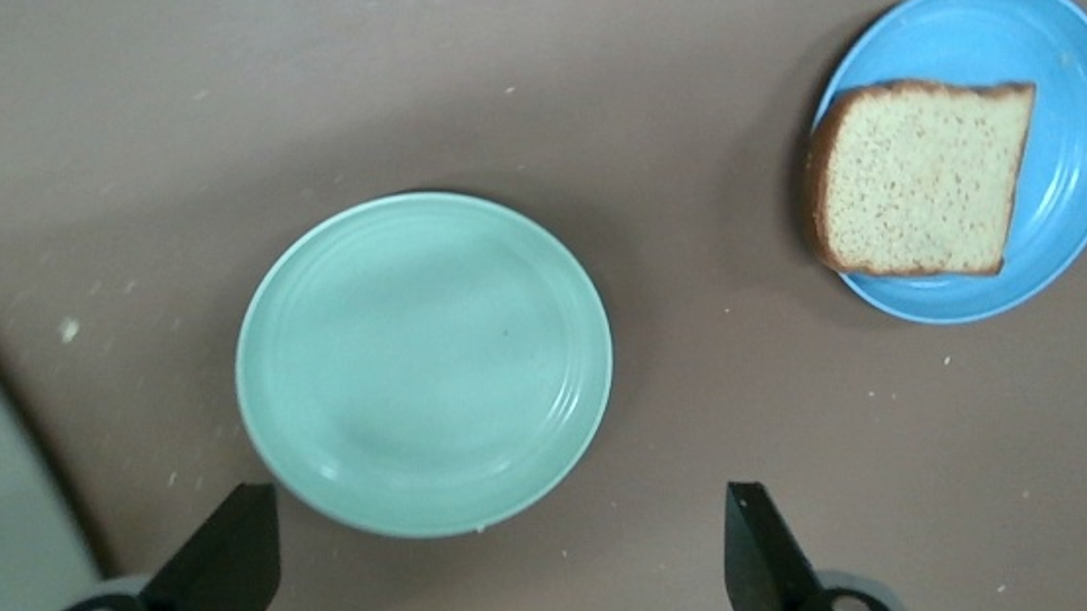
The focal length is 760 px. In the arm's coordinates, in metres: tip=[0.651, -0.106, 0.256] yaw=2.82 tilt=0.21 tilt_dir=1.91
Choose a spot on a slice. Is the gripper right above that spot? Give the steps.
Slice: pixel (913, 159)
Going straight down, the gripper lands at: (470, 219)
Offset right in the image ≈ 0.236 m
Offset up in the image ≈ 0.023 m
Image right, in the arm's axes = (cos(yaw), sin(yaw)) = (cos(2.82), sin(2.82)) = (-0.949, 0.316)
Image up, in the arm's axes = (-sin(yaw), cos(yaw)) = (-0.316, -0.949)
Move = offset right × image right + offset up × image up = 0.236 × (-0.949, 0.316) + 0.023 × (-0.316, -0.949) = (-0.231, 0.053) m
Target = tip + move = (0.651, -0.106) + (-0.231, 0.053) = (0.420, -0.053) m
Distance to move = √((-0.231)² + 0.053²) = 0.237 m
Lined up (within 0.02 m)? 0.237 ≥ 0.02, so no
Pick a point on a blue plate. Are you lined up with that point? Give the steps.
Blue plate: pixel (984, 28)
Going straight down, the gripper lands at: (470, 219)
Offset right in the image ≈ 0.293 m
Offset up in the image ≈ 0.089 m
Image right, in the arm's axes = (cos(yaw), sin(yaw)) = (cos(2.82), sin(2.82)) = (-0.949, 0.316)
Image up, in the arm's axes = (-sin(yaw), cos(yaw)) = (-0.316, -0.949)
Move = offset right × image right + offset up × image up = 0.293 × (-0.949, 0.316) + 0.089 × (-0.316, -0.949) = (-0.306, 0.008) m
Target = tip + move = (0.651, -0.106) + (-0.306, 0.008) = (0.345, -0.098) m
Distance to move = √((-0.306)² + 0.008²) = 0.306 m
Lined up (within 0.02 m)? 0.306 ≥ 0.02, so no
